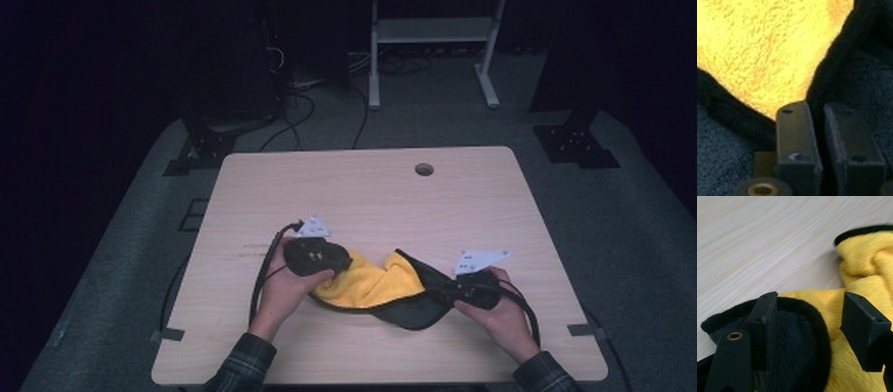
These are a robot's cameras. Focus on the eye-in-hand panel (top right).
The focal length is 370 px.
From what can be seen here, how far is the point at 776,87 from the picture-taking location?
112 mm

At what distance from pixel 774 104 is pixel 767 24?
0.092ft

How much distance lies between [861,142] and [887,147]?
0.112 feet

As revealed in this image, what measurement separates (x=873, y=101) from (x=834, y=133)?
4.1 centimetres

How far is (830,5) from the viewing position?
0.405 ft

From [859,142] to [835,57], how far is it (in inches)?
1.22

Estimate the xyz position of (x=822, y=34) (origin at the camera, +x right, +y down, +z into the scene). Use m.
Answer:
(0.009, -0.020, 0.120)

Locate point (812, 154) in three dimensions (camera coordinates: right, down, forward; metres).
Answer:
(0.003, 0.012, 0.077)

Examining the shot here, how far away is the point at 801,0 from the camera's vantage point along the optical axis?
0.127 meters

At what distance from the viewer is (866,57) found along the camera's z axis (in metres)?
0.131

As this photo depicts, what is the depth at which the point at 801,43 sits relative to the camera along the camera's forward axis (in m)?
0.119

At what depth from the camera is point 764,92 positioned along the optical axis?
0.111 meters

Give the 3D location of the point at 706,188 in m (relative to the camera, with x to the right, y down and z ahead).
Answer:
(-0.024, 0.024, 0.098)

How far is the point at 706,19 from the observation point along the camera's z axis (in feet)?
0.396

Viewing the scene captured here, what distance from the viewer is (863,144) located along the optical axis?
0.079 meters

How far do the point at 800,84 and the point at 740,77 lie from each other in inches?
0.71

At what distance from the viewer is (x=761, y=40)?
117mm
